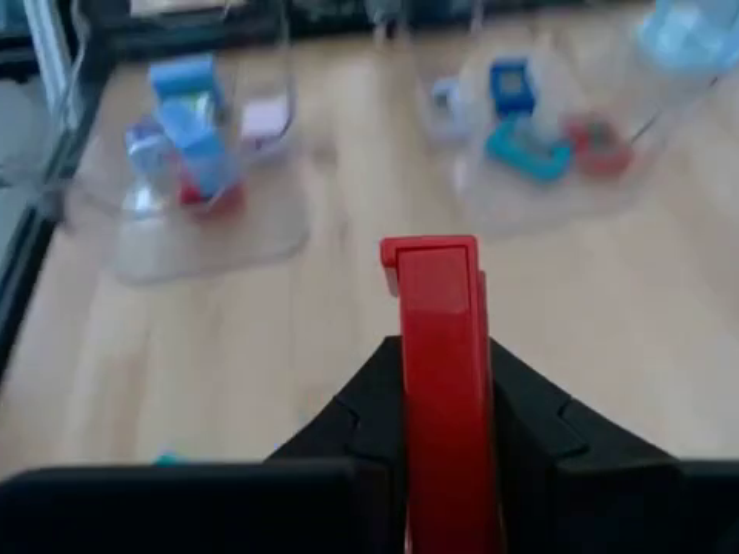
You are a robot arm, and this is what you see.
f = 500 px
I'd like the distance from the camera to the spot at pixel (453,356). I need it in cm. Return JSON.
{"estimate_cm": 7.8}
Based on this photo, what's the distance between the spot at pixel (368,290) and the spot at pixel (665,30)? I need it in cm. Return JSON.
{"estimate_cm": 42.4}
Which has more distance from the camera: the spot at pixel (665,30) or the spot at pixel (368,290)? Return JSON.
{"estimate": "spot at pixel (665,30)"}
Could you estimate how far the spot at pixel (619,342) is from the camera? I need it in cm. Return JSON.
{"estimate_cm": 30.8}
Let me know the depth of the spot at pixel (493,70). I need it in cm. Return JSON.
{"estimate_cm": 47.1}
